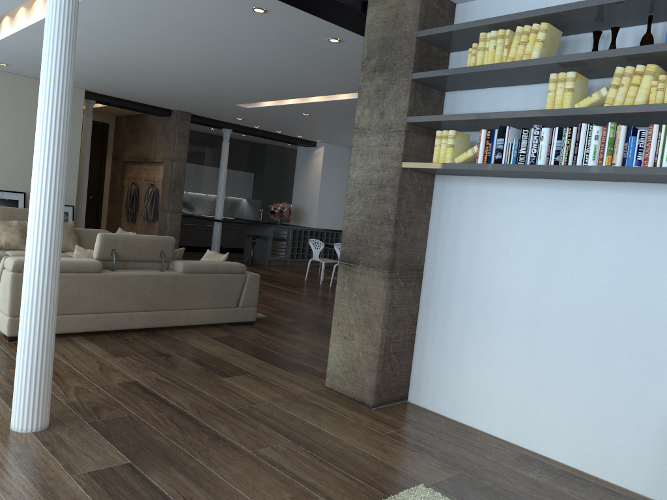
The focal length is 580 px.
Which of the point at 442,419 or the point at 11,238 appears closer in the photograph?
the point at 442,419

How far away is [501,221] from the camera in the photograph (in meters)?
3.92

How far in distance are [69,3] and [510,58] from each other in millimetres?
2510

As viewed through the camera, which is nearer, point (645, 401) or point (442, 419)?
point (645, 401)

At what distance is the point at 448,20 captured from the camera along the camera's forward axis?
4.21 meters

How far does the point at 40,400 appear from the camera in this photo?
10.4 ft

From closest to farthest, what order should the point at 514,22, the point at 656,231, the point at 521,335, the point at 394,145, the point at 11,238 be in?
the point at 656,231 < the point at 514,22 < the point at 521,335 < the point at 394,145 < the point at 11,238

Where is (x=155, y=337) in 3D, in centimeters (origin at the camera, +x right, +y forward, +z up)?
(-170, 553, -84)

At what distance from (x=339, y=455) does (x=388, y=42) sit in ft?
9.28

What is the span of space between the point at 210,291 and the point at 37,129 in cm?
323

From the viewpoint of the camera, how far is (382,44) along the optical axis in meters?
4.20

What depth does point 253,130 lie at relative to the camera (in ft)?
41.8

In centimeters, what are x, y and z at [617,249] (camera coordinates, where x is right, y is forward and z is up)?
(166, 337, 0)

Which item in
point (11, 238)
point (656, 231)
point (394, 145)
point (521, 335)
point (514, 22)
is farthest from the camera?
point (11, 238)

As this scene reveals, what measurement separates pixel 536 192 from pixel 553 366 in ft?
3.65

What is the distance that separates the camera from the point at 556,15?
333 centimetres

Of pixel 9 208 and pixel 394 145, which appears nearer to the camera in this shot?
pixel 394 145

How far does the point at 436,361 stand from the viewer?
4258mm

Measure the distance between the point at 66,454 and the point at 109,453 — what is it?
20 cm

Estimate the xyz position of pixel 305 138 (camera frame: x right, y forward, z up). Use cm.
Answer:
(-66, 1352, 260)

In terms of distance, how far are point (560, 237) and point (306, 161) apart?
11095 mm

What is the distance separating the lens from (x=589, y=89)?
11.6ft

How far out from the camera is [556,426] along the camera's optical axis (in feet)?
11.8
